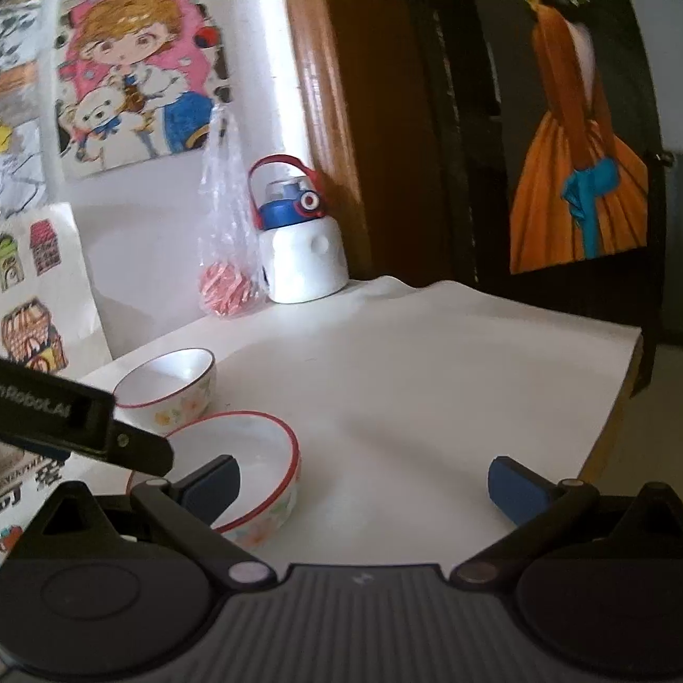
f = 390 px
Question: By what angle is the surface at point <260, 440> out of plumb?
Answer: roughly 17°

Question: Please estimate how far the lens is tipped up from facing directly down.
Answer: roughly 67°

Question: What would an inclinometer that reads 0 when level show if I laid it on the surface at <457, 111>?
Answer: roughly 89°

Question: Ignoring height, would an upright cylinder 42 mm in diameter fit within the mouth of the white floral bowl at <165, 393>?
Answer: yes

